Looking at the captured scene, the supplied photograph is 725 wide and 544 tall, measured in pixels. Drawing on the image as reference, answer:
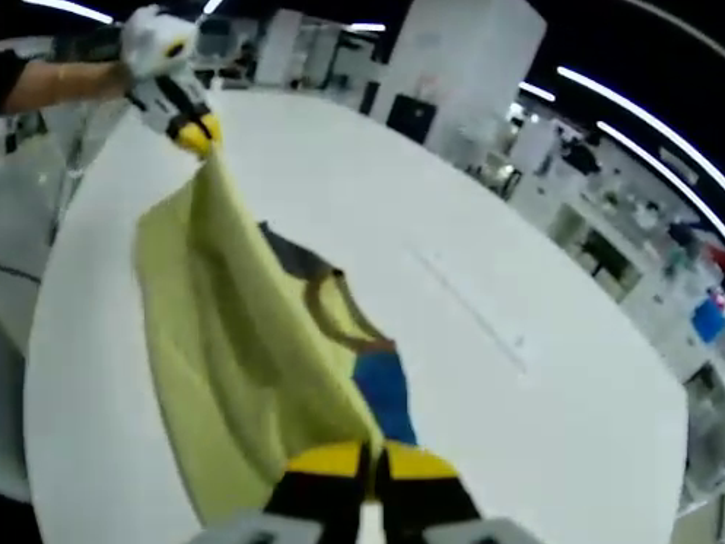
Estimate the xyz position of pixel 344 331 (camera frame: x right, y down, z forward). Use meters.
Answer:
(-0.019, 0.064, 0.323)

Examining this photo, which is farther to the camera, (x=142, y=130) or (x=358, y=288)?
(x=142, y=130)

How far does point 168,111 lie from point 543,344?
1.962 ft

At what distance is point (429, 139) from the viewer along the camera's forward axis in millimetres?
2609

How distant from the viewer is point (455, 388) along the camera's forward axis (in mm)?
311

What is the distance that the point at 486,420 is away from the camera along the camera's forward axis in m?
0.28

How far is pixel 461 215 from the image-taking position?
28.45 inches

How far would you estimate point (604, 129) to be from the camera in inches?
143.48

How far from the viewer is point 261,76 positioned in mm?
4502

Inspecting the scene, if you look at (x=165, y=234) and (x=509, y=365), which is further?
(x=509, y=365)

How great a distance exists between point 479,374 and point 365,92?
3.60 meters

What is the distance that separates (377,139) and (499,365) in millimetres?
994

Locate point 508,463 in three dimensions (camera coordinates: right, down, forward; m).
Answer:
(0.153, 0.195, 0.247)

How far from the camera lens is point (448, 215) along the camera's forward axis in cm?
69.1

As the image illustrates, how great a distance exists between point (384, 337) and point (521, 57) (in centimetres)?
349.5

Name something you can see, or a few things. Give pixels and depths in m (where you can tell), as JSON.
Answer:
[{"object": "garment", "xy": [231, 339]}, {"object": "blue template", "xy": [384, 388], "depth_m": 0.279}]

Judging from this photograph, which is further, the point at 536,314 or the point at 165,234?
the point at 536,314

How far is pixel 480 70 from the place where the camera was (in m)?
2.28
